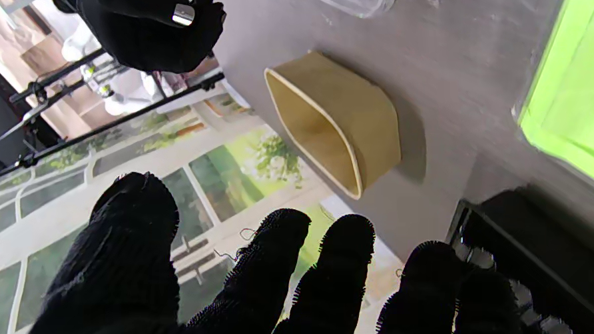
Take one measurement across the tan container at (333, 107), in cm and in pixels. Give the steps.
True span ~ 15.1 cm
Edges: (290, 62), (386, 171)
Apparent span = sqrt((386 - 290)**2 + (171 - 62)**2) = 145 px
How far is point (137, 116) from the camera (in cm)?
107.5
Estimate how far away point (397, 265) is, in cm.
53.1
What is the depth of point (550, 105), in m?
0.162
